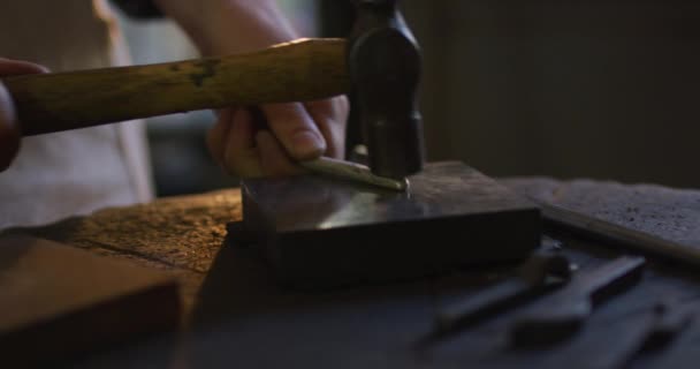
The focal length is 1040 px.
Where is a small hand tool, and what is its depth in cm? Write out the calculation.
Location: (507, 293)
Edges: (434, 334), (568, 262)
Apparent size = sqrt((568 - 434)^2 + (334 - 262)^2) = 152 px
True size ≈ 7.4 cm
Distance = focal length * true size / apparent size = 1040 * 7.4 / 152 = 50.6 cm
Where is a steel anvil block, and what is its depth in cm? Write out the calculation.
Location: (387, 226)
Edges: (246, 231), (539, 221)
Apparent size = sqrt((539 - 246)^2 + (231 - 221)^2) = 293 px
True size ≈ 15.6 cm
Distance = focal length * true size / apparent size = 1040 * 15.6 / 293 = 55.4 cm
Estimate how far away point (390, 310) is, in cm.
51.4
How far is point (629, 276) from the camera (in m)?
0.54
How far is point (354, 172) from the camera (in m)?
0.65
